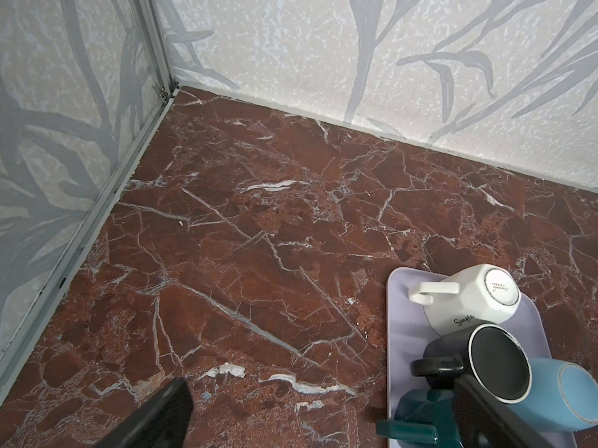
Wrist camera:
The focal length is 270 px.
Input: Should the robot shift its gripper right or left to make more space between the gripper and the white mug @ column 472, row 298?
Output: left
Input: Which lateral direction should the black mug @ column 481, row 350 be displaced in so that it is horizontally centred in the frame, the camera remaining stationary?
Output: left
Input: Out of the teal mug @ column 424, row 428 and the tray @ column 410, row 332, which is closer to where the gripper's fingertips are?
Output: teal mug
Input: In this photo, which way must the teal mug @ column 424, row 428 travel vertically to reach the black mug @ column 481, row 350: up or down?
Output: up
